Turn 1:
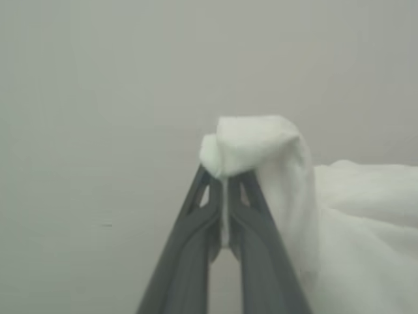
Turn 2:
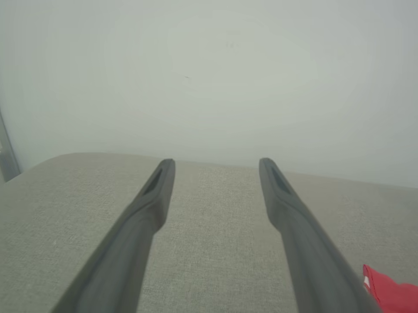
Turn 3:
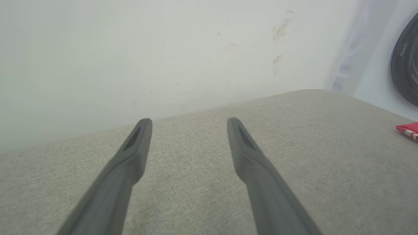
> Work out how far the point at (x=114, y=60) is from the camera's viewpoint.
0.359m
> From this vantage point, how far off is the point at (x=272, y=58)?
0.621m
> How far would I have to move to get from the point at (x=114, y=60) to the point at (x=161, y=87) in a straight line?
0.121m
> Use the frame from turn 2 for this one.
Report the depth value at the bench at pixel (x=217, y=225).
0.305m
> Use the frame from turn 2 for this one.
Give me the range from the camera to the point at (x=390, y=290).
0.220m
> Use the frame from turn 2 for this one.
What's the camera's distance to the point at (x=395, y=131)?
0.572m
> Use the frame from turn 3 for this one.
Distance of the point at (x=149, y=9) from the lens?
0.355m
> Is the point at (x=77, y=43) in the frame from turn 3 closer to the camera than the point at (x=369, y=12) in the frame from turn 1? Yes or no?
yes
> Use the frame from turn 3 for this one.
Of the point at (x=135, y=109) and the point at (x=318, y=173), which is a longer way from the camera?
the point at (x=135, y=109)
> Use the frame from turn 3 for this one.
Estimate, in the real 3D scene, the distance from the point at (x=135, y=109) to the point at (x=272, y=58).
0.456m
